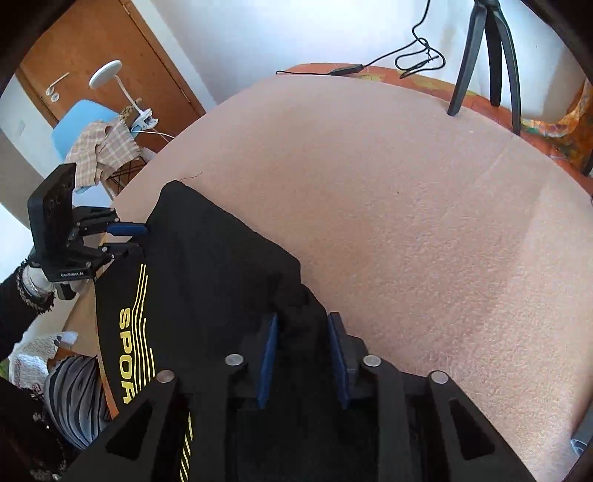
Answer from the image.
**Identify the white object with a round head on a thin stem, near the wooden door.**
It looks like a desk lamp.

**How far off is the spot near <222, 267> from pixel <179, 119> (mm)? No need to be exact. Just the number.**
1650

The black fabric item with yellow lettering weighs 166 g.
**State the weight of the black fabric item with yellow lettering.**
166 g

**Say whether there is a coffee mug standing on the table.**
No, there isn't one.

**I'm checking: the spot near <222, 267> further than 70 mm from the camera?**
Yes

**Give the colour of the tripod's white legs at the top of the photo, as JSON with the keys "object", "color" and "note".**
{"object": "tripod legs", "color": "black", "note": "The legs are black, not white."}

